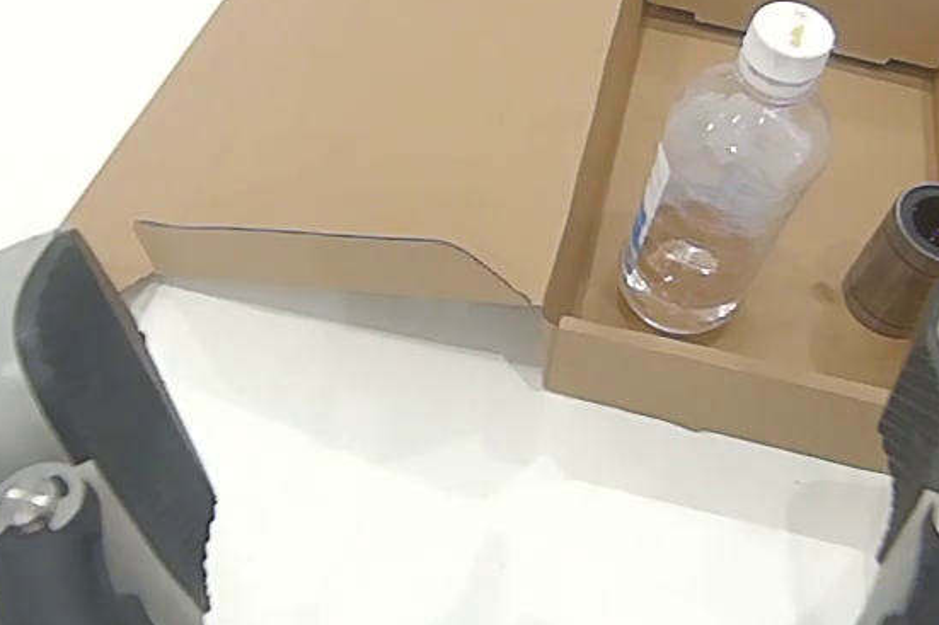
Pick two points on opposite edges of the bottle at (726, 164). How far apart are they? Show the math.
Real span: about 6.1 cm
Opposite edges: (665, 127), (794, 205)
Apparent span = sqrt((794 - 665)^2 + (205 - 127)^2) = 151 px
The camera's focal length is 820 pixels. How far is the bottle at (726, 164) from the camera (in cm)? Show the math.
Distance from the camera = focal length * real span / apparent span = 820 * 6.1 / 151 = 33.1 cm
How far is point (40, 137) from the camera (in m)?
0.48
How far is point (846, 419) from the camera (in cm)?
35.6
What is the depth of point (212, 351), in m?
0.40
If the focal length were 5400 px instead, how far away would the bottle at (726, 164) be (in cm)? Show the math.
Distance from the camera = focal length * real span / apparent span = 5400 * 6.1 / 151 = 218.1 cm
